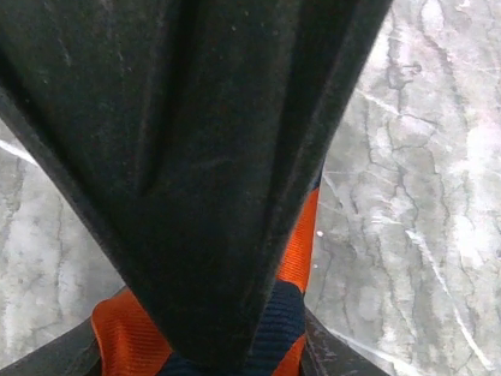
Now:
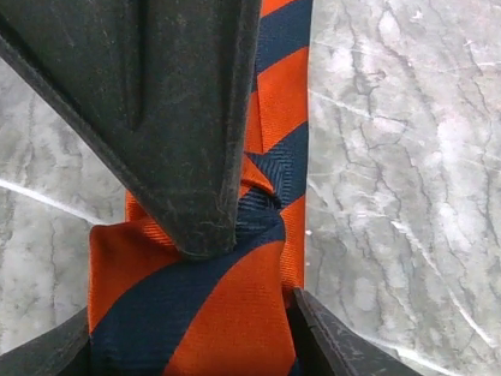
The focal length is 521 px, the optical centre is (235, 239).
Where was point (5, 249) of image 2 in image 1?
[12, 220]
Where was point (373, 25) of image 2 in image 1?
[415, 10]
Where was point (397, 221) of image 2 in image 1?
[411, 230]
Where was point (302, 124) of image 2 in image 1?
hidden
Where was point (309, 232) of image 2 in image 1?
[321, 235]
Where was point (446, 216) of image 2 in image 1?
[462, 230]
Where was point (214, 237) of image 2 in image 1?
moved
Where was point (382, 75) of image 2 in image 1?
[418, 68]
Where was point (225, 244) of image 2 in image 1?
moved
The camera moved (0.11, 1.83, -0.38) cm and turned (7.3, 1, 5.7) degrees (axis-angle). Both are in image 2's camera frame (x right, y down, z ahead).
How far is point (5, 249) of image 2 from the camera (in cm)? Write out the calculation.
Match in image 1: (12, 220)
Lens distortion: small
With the camera's turn undone = (12, 220) rotated by (-7.3, -1, -5.7) degrees = (2, 310)
Parallax in y = 310 - 249 = 61 px
Pixels from centre = 310 - 239 = 71 px
Depth = (focal length · move down - pixels from centre · move ahead) / parallax = (521 · 1.83 - 71 · (-0.38)) / 61 = (953.43 - (-26.98)) / 61 = 980.41 / 61 = 16.1 cm
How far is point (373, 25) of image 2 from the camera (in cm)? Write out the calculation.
Match in image 1: (415, 10)
Lens distortion: small
With the camera's turn undone = (415, 10) rotated by (-7.3, -1, -5.7) degrees = (378, 71)
Parallax in y = 71 - 25 = 46 px
Pixels from centre = 71 - 239 = -168 px
Depth = (focal length · move down - pixels from centre · move ahead) / parallax = (521 · 1.83 - (-168) · (-0.38)) / 46 = (953.43 - 63.84) / 46 = 889.59 / 46 = 19.3 cm
